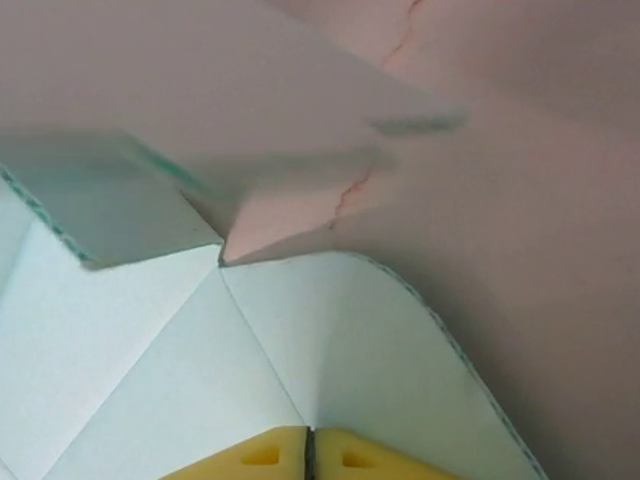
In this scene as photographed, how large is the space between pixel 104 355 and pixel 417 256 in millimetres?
83

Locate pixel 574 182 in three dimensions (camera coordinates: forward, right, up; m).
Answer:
(0.065, 0.028, 0.006)

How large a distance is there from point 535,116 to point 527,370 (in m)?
0.030

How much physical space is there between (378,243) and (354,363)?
0.061ft

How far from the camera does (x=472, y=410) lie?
7.6 cm

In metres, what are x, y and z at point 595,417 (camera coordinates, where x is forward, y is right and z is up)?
(0.067, 0.031, -0.020)

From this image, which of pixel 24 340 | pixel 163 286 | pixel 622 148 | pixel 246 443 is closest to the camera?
pixel 622 148

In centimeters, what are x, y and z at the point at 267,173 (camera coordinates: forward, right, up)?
(9.7, -0.9, 1.1)

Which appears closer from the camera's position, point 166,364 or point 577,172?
point 577,172

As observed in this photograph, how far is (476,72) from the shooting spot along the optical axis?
0.231ft

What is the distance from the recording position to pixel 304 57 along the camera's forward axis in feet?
0.283

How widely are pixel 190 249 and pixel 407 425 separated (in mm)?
49

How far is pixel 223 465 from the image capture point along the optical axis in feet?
0.249

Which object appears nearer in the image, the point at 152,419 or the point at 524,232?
the point at 524,232

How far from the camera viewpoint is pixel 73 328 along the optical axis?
135mm

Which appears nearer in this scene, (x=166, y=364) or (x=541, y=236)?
(x=541, y=236)

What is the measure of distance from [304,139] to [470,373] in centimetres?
3.9

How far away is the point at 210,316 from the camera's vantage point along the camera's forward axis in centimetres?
10.7

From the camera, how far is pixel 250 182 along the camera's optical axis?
0.328ft

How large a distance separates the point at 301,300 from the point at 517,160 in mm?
39

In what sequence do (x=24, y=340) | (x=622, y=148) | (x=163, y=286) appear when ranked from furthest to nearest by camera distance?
(x=24, y=340)
(x=163, y=286)
(x=622, y=148)

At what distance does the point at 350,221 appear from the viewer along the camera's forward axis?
0.284ft

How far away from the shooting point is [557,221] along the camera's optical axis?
67 mm
